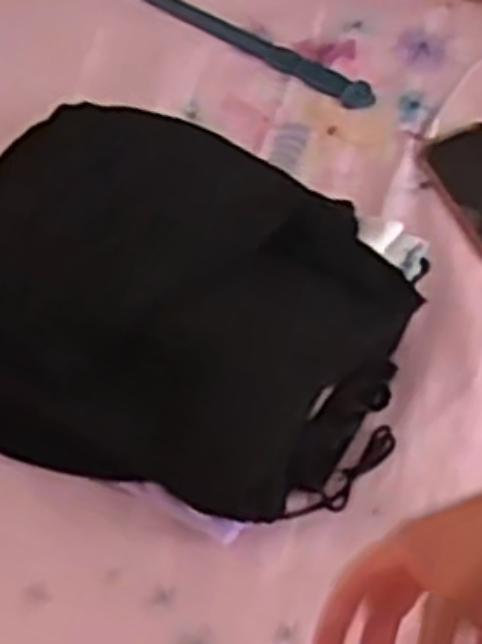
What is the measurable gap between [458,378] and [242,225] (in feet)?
0.74

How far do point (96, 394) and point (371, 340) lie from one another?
8.07 inches

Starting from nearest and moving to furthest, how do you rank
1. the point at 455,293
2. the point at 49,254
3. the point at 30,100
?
the point at 49,254, the point at 455,293, the point at 30,100

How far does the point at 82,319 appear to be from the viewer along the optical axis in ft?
2.76

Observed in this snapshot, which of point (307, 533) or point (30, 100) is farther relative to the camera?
point (30, 100)

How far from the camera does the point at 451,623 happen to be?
515 millimetres

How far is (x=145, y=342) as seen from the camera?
32.82 inches

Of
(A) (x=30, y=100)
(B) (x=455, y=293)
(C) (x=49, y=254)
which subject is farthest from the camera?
(A) (x=30, y=100)

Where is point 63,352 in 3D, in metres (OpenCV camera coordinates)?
(-0.130, 0.021, 0.842)

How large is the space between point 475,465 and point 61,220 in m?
0.37

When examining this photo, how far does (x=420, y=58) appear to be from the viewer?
1115mm

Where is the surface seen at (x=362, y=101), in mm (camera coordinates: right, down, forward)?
(123, -222, 1096)

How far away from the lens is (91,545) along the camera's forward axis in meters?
0.88

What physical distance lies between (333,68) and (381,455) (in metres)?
0.46

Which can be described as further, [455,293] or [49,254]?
[455,293]

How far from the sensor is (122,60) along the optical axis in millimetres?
1160

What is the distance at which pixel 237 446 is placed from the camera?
0.82m

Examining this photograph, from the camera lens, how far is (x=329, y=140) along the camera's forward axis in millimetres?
1079

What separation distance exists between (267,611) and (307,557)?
0.153 ft

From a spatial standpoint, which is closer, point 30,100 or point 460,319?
point 460,319

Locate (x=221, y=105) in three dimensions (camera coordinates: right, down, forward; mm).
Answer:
(-20, -219, 1107)

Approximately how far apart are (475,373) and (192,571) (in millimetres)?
271

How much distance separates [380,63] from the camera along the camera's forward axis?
3.658 feet
